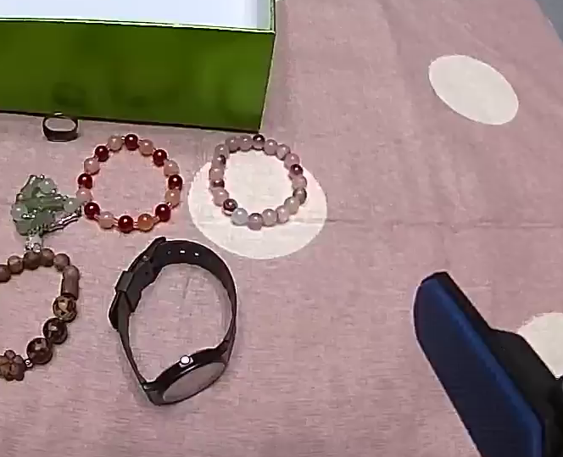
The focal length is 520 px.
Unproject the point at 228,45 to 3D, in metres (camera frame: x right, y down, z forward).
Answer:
(-0.025, -0.088, 0.240)

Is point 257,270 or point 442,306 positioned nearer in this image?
point 442,306

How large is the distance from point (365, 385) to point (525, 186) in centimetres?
16.8

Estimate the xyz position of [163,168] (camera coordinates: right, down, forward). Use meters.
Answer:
(-0.064, -0.032, 0.275)

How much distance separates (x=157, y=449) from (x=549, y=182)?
27.8cm

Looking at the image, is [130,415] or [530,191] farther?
[530,191]

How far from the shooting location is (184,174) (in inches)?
10.90

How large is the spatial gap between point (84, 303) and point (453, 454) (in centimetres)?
18.7

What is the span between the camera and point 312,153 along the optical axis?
29.7 cm

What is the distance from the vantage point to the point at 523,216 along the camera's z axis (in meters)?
0.30

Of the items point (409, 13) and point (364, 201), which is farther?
point (409, 13)

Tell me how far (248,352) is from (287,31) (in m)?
0.23

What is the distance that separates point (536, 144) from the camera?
1.084ft

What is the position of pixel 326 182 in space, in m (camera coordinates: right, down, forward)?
(0.025, -0.025, 0.288)

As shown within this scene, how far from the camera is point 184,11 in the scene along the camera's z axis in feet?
1.13

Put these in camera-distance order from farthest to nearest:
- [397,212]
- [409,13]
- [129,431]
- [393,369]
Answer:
[409,13] > [397,212] > [393,369] > [129,431]

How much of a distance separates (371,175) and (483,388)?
217mm

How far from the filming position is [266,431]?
21.7 centimetres

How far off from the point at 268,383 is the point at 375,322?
6.0cm

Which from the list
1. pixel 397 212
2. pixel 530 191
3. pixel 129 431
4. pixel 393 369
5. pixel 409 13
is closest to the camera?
pixel 129 431

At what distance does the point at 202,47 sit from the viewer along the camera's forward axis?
0.788 ft

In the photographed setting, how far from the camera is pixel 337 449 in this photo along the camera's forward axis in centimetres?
21.7

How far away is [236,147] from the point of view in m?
0.29
